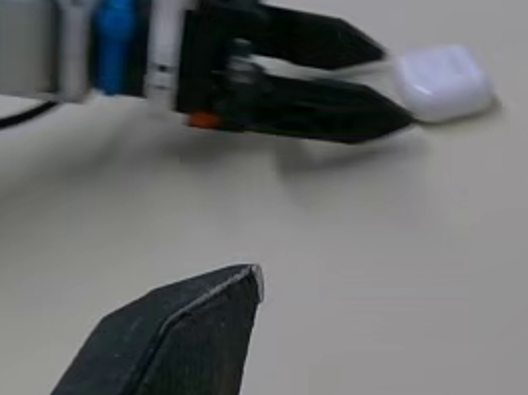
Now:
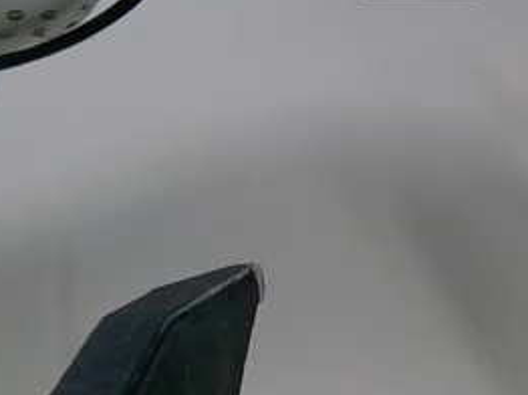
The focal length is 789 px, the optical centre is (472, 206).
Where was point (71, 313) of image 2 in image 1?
[22, 228]
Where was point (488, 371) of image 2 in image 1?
[451, 297]
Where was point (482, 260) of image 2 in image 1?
[446, 201]
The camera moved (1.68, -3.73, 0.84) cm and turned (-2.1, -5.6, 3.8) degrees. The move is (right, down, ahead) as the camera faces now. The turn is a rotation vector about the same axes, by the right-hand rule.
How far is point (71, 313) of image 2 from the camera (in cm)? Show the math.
Match in image 1: (22, 228)
Lens distortion: too large to triangulate
Depth ~ 33.5 cm
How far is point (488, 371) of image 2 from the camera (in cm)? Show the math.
Match in image 1: (451, 297)
Lens distortion: small
Corrected for the turn = (451, 297) rotated by (2.1, 5.6, -3.8) degrees = (533, 267)
Shift in y = 267 - 371 = -104 px
Pixels from centre = 267 - 206 = 61 px
Depth = (focal length * move down - pixels from centre * move ahead) / shift = (789 * (-3.73) - 61 * 0.84) / (-104) = (-2942.97 - 51.24) / (-104) = -2994.21 / (-104) = 28.8 cm
